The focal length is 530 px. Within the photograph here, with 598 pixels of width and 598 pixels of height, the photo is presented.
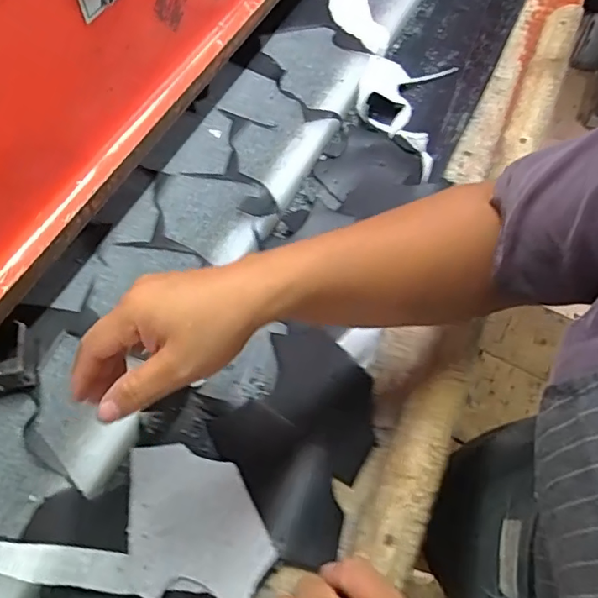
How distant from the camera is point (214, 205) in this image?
55.9 cm

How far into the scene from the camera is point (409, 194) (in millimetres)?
594

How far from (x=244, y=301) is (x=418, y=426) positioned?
0.198 m

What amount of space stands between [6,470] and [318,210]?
386mm

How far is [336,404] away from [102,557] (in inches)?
8.62

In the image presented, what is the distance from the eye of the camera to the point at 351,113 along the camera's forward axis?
679 mm

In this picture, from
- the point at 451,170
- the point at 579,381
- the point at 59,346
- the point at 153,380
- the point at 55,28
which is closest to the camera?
the point at 579,381

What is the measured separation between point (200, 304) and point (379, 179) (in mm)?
362

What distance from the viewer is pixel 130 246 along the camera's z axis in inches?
20.91

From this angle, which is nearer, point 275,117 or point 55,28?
point 55,28

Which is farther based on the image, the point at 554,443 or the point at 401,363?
the point at 401,363

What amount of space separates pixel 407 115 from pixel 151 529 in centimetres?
53.9

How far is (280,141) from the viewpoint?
0.612 m

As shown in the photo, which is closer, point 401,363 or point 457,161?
point 401,363

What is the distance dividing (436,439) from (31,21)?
0.447m

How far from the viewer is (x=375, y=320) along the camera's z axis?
0.396 meters

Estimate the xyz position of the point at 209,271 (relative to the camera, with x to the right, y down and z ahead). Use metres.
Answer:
(-0.058, -0.019, 0.337)

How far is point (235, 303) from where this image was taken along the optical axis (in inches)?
12.44

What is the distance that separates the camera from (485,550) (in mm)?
510

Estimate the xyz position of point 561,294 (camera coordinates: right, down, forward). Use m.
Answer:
(0.166, -0.006, 0.361)

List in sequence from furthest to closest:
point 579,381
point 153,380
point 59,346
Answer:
point 59,346 → point 153,380 → point 579,381

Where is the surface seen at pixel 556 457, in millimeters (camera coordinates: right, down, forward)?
(122, 74, 282)

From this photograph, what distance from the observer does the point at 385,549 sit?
0.395 metres
